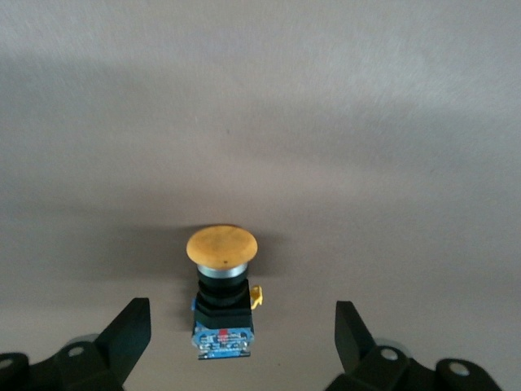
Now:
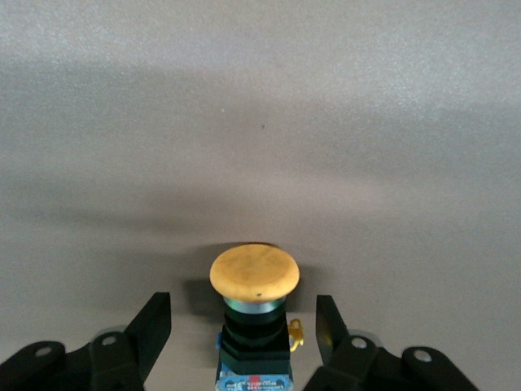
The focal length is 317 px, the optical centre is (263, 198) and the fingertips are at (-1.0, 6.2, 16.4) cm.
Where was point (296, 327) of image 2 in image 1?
[256, 291]
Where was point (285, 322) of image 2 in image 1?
[247, 286]
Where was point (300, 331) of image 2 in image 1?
[259, 293]
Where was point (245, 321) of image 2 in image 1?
[215, 284]
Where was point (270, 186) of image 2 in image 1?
[234, 179]
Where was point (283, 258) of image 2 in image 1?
[245, 235]
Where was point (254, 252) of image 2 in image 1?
[221, 231]
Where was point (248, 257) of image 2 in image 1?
[217, 235]
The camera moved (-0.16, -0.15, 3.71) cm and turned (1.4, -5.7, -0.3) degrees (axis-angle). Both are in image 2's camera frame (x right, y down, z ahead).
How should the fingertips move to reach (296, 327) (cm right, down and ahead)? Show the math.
Match in image 1: (256, 291)
Lens distortion: small
With the camera's turn undone = (256, 291) rotated by (-1.4, 5.7, 0.3) degrees = (287, 300)
Shift in y = 300 - 327 = -27 px
Pixels from centre = 300 - 198 = 102 px
Depth = (focal length * move down - pixels from centre * move ahead) / shift = (317 * (-0.15) - 102 * 3.71) / (-27) = (-47.55 - 378.42) / (-27) = -425.97 / (-27) = 15.8 cm
Right of the camera = (x - centre x) * depth / focal length = (296 - 263) * 15.8 / 317 = 1.6 cm
Down from the camera = (y - centre y) * depth / focal length = (327 - 198) * 15.8 / 317 = 6.4 cm
From the fingertips = (right, down, depth) - fingertips = (1.6, 6.4, 15.8) - (-1.0, 6.2, 16.4) = (2.6, 0.2, -0.6) cm
Would closing now pinch that exact spot? maybe
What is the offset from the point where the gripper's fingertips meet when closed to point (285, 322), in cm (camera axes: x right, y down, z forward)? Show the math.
Match in image 1: (247, 286)
Lens distortion: small
With the camera's turn undone = (247, 286) rotated by (-1.4, 5.7, 0.3) degrees = (278, 294)
Shift in y = 294 - 322 = -28 px
Pixels from centre = 294 - 198 = 96 px
Depth = (focal length * move down - pixels from centre * move ahead) / shift = (317 * (-0.15) - 96 * 3.71) / (-28) = (-47.55 - 356.16) / (-28) = -403.71 / (-28) = 14.4 cm
Right of the camera = (x - centre x) * depth / focal length = (285 - 263) * 14.4 / 317 = 1.0 cm
Down from the camera = (y - centre y) * depth / focal length = (322 - 198) * 14.4 / 317 = 5.6 cm
From the fingertips = (right, down, depth) - fingertips = (1.0, 5.6, 14.4) - (-1.0, 6.2, 16.4) = (2.0, -0.6, -2.0) cm
Would closing now pinch that exact spot? maybe
